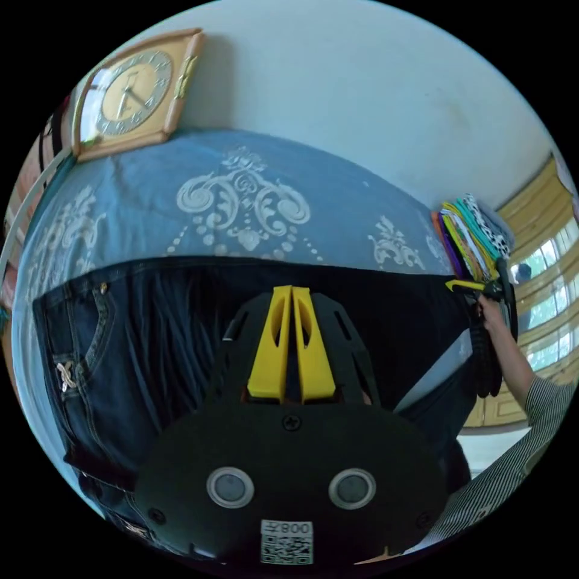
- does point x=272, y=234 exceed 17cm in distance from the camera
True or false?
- True.
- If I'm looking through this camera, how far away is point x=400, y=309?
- 37.6cm, roughly.
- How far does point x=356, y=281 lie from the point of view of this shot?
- Looks like 33.9cm.
